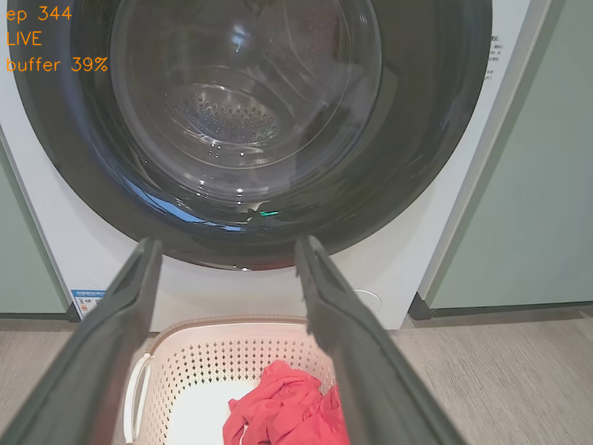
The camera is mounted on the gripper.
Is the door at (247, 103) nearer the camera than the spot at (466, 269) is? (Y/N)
Y
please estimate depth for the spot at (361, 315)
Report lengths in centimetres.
8.0
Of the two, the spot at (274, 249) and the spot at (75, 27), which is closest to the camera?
spot at (75, 27)
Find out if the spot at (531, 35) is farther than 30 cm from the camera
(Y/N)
Y
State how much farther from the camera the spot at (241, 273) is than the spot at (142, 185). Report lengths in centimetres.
13.9
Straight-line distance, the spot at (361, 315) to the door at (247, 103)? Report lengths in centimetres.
38.0
